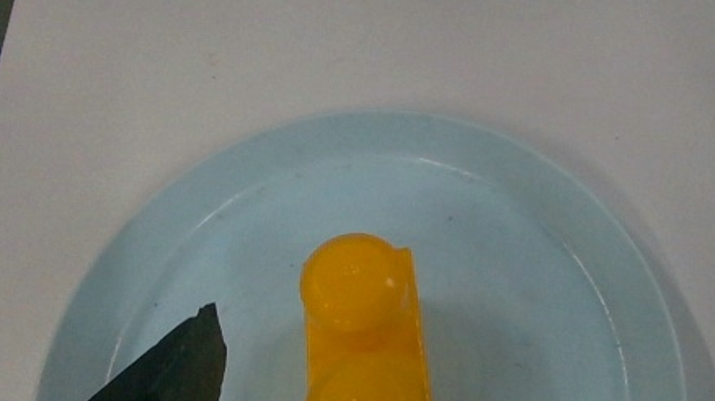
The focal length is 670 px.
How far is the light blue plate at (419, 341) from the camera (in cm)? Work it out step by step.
Physical span ≈ 18.3 cm
Opposite edges: (54, 341), (675, 341)
Apparent span = 675 - 54 = 621 px
Depth = focal length × physical span / apparent span = 670 × 18.3 / 621 = 19.7 cm
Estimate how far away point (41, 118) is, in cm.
26.9
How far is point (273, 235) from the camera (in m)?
0.227
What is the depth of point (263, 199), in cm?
23.4
